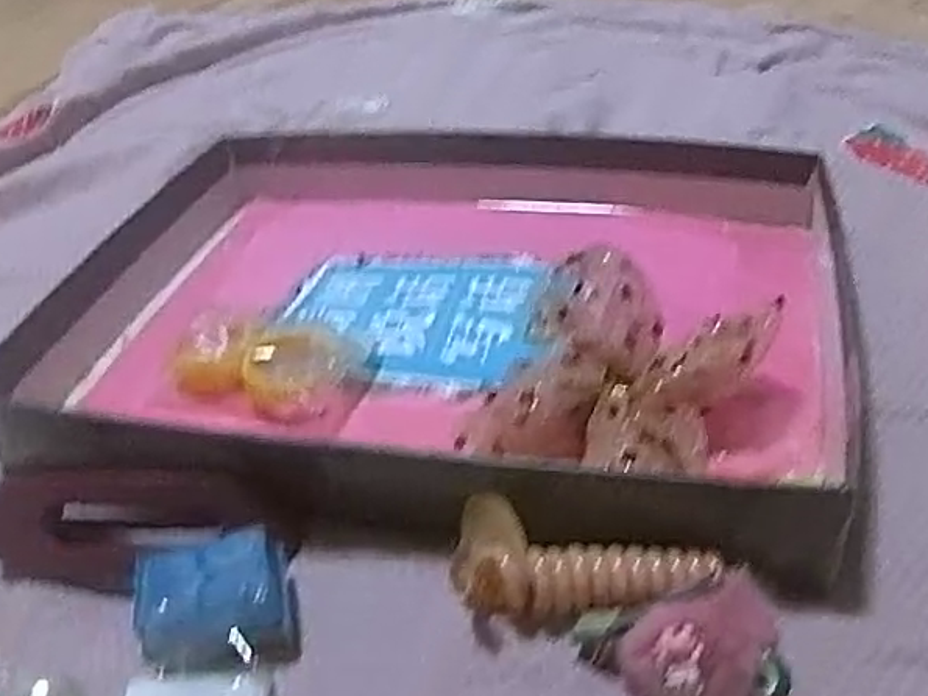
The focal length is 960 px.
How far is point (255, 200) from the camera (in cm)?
49.3
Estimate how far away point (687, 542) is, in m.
0.258
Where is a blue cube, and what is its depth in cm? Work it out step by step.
Pixel: (217, 601)
Endpoints: (132, 613), (294, 591)
Size in pixels = sqrt((294 - 132)^2 + (613 - 591)^2) = 163 px
True size ≈ 4.7 cm
Distance from the camera = focal length * true size / size in pixels = 960 * 4.7 / 163 = 27.7 cm
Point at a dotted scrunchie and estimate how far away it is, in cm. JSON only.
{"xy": [615, 375], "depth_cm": 30.8}
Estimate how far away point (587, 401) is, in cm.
30.0
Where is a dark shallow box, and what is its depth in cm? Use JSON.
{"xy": [412, 484], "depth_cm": 27.8}
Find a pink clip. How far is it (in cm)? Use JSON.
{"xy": [693, 671], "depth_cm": 21.8}
